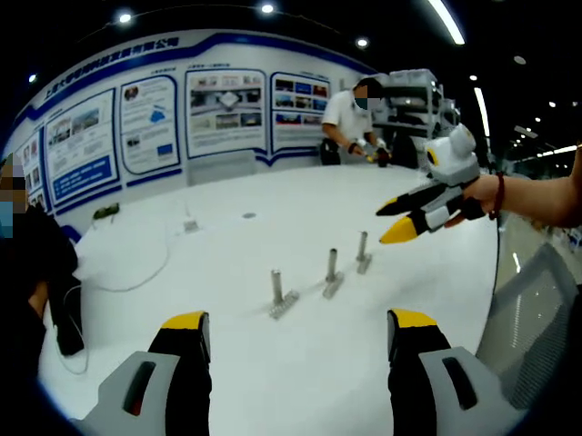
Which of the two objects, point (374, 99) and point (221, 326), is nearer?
point (221, 326)

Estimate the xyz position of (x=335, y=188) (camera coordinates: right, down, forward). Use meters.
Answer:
(0.173, -0.149, 0.814)

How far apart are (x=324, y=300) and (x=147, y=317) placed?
280 mm

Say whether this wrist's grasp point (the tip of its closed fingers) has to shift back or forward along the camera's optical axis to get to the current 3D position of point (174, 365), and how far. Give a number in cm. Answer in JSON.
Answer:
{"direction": "back", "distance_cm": 6.5}

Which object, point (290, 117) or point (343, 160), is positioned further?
point (290, 117)

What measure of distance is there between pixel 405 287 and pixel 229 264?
317 millimetres

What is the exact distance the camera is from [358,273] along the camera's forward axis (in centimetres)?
31.6

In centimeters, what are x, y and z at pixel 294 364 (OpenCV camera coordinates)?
(-0.1, 15.8, 17.3)

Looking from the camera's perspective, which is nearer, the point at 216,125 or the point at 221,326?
the point at 221,326

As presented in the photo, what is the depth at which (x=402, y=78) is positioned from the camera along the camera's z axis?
1685 mm

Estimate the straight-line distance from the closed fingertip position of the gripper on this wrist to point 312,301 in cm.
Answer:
16.1

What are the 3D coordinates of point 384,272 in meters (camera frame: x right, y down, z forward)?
(0.161, 0.089, 0.315)

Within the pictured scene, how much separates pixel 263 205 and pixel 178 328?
567 mm

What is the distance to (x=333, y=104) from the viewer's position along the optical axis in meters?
1.350

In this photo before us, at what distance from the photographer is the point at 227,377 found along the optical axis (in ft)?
0.499

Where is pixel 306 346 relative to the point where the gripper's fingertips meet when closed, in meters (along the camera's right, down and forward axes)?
(0.011, 0.089, 0.081)

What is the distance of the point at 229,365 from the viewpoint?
167mm

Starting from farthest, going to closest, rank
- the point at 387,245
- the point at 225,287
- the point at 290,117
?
the point at 290,117
the point at 387,245
the point at 225,287

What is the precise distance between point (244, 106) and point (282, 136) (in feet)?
2.117

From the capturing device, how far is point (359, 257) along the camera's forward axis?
1.142ft

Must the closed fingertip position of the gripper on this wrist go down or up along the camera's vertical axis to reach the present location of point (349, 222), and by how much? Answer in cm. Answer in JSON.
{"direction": "up", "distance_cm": 6.1}

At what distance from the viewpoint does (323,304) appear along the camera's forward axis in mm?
258

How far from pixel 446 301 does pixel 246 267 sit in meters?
0.361

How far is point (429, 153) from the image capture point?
0.677ft

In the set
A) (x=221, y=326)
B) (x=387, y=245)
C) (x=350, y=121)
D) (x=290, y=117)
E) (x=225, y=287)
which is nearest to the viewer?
(x=221, y=326)

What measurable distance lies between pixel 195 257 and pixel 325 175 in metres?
0.882

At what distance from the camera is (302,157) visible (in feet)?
8.547
